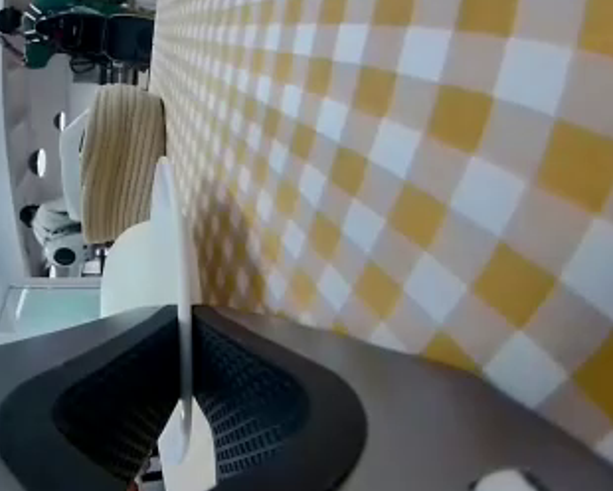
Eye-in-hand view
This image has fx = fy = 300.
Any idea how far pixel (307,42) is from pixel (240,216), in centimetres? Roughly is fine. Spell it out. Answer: eight centimetres
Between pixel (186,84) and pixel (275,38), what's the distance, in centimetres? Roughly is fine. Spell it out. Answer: fifteen centimetres
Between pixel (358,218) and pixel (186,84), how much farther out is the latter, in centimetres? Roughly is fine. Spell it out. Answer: thirteen centimetres
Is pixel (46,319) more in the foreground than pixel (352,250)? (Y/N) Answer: N
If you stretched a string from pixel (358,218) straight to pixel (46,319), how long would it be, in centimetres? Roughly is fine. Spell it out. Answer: four hundred twelve centimetres
